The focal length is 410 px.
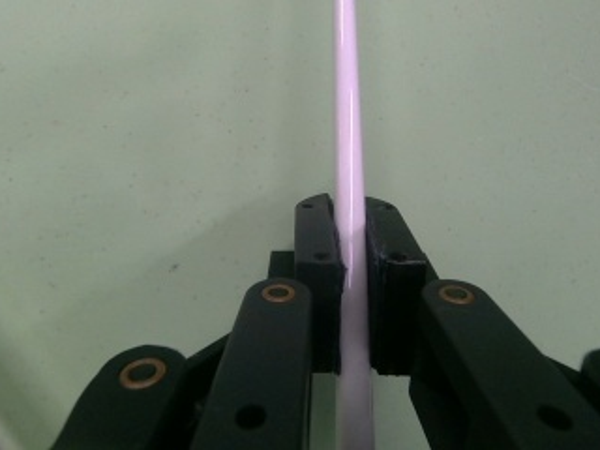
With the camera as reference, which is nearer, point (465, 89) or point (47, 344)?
point (47, 344)

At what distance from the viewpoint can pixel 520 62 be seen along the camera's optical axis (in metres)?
0.144

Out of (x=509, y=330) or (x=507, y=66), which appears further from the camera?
(x=507, y=66)

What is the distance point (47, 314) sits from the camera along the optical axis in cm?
9.5

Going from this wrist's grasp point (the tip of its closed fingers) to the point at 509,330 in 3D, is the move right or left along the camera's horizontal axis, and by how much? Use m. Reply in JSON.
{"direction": "right", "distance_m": 0.022}

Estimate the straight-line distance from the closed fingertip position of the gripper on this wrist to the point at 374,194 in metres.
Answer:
0.018

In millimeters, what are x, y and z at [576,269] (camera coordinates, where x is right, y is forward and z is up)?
(87, 126, -14)

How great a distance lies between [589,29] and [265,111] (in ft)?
0.440

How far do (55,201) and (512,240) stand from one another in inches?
5.10

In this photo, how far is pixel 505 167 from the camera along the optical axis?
0.131m

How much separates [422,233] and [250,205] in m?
0.051

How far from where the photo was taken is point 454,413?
0.061 meters

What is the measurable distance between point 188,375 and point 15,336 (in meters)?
0.058

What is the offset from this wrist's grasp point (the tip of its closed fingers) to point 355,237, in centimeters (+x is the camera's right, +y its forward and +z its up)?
(0.2, -2.1, -0.1)

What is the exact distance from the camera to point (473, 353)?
5.7 cm

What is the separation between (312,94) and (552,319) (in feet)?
0.324

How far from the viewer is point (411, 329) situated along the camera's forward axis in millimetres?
78

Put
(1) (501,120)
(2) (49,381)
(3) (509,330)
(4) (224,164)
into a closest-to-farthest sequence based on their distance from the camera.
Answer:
1. (3) (509,330)
2. (2) (49,381)
3. (4) (224,164)
4. (1) (501,120)

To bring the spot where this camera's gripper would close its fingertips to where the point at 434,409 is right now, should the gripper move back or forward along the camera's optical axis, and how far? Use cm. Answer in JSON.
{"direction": "back", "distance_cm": 4.4}

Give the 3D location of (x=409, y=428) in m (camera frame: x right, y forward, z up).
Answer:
(0.028, 0.103, -0.052)

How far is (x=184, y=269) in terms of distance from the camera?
104 millimetres

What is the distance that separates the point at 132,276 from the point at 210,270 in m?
0.019

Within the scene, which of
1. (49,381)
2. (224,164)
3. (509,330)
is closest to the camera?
(509,330)

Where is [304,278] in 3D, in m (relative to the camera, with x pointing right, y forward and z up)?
(0.001, 0.076, -0.010)

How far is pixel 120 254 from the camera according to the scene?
0.335ft

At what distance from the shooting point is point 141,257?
0.103m

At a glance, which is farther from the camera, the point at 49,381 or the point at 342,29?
the point at 342,29
